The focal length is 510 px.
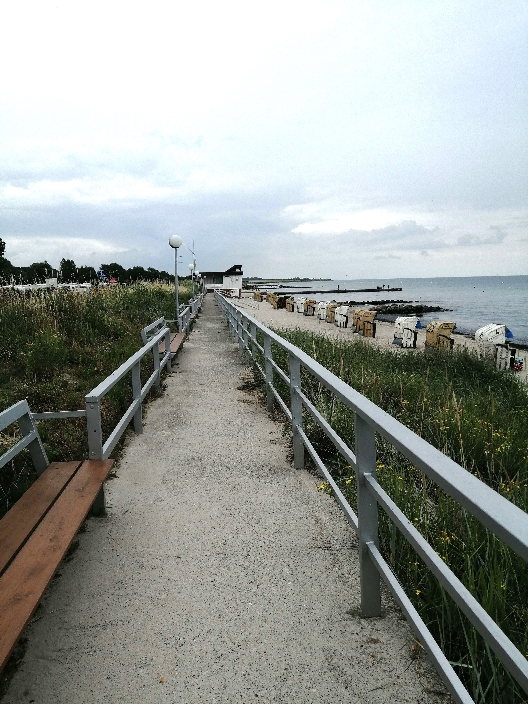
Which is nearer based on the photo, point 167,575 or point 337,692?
point 337,692

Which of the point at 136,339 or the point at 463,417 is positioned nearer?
the point at 463,417

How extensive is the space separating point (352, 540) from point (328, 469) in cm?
115

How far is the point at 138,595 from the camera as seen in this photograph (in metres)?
2.53

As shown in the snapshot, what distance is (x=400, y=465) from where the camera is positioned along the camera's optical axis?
3686mm

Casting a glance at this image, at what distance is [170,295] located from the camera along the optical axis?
20734 mm

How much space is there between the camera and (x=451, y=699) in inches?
72.7

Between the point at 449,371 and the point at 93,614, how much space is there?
7.16m

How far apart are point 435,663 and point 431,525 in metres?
1.19

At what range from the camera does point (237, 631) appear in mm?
2230

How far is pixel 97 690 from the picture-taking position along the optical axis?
1.94 metres

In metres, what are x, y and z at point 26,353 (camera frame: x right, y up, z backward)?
(-2.87, -0.02, -6.12)

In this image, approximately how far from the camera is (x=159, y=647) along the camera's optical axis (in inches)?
84.8

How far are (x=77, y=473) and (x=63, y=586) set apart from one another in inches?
29.3

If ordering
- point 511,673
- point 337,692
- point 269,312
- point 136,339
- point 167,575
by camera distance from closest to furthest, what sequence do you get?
point 511,673, point 337,692, point 167,575, point 136,339, point 269,312

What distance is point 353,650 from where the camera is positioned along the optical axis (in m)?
2.09

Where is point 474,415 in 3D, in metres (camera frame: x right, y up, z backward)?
(2.08, -0.62, -4.98)

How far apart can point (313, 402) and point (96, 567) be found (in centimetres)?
321

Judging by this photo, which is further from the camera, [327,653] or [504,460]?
[504,460]

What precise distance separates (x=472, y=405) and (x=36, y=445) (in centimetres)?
433

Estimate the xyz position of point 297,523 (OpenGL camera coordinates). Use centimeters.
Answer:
(22, -110, -323)

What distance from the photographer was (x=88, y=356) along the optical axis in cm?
707

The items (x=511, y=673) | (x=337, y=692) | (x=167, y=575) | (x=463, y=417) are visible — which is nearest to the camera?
(x=511, y=673)
